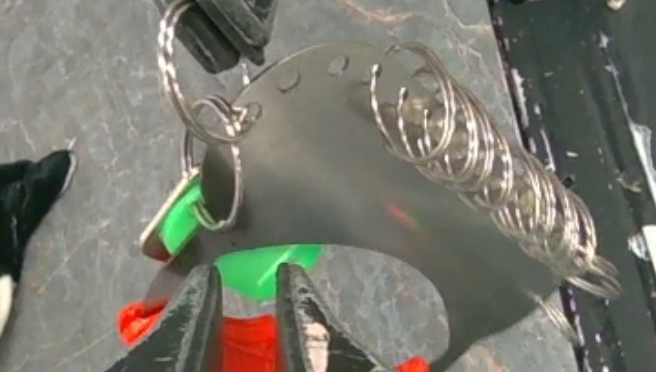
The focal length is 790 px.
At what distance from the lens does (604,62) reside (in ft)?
1.711

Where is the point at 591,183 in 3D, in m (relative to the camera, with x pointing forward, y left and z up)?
(0.492, -0.157, 0.002)

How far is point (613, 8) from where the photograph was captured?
0.534m

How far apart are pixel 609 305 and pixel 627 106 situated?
12.6cm

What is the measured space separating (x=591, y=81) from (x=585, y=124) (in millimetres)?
31

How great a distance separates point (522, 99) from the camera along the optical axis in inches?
21.03

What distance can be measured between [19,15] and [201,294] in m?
0.769

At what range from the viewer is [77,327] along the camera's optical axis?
0.596 metres

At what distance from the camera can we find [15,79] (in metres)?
0.758

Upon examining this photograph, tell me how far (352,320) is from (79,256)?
0.246 m

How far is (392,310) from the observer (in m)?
0.506

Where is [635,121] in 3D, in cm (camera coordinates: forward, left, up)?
(49.6, -18.5, 3.9)

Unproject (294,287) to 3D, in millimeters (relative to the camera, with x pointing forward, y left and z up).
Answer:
(130, 6, -17)

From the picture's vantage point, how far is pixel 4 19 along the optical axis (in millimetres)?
809

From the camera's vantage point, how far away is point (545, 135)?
1.697 feet

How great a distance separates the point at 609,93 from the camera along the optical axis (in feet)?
1.678
